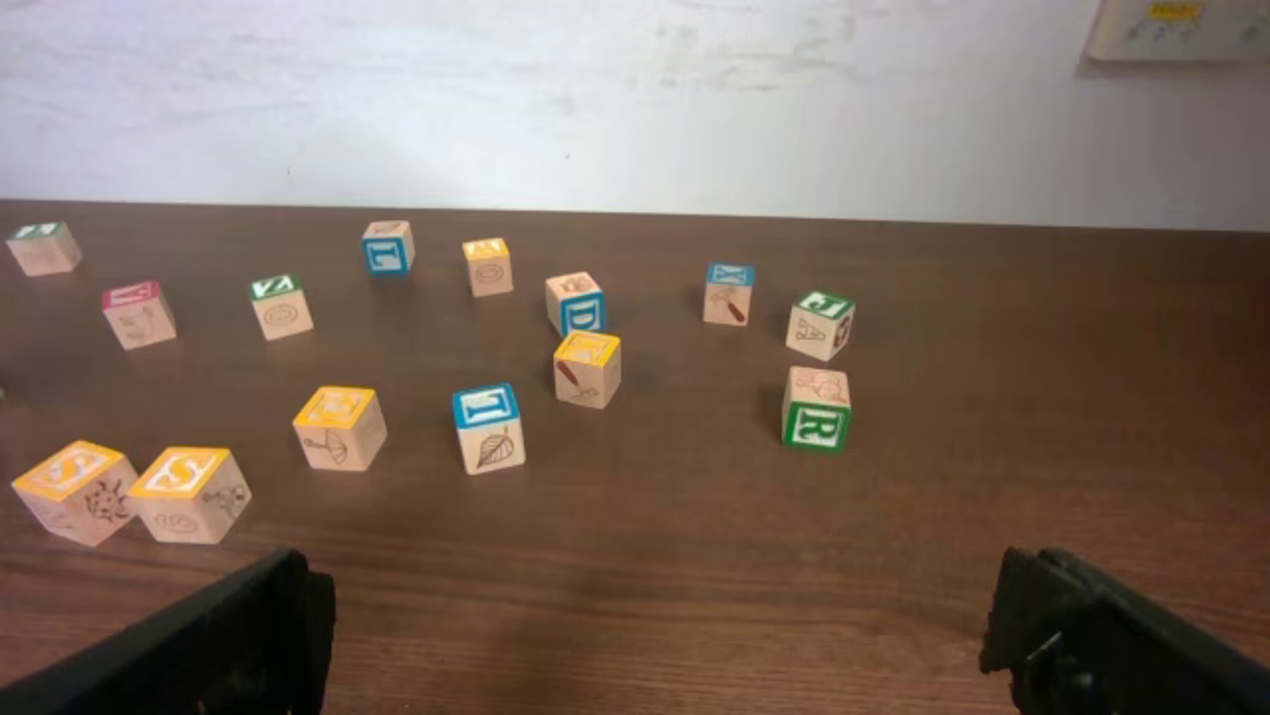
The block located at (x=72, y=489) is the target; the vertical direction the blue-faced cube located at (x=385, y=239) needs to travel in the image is down.
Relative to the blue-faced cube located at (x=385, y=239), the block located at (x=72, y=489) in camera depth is closer.
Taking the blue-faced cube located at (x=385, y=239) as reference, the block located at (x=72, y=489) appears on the left side in the photo.
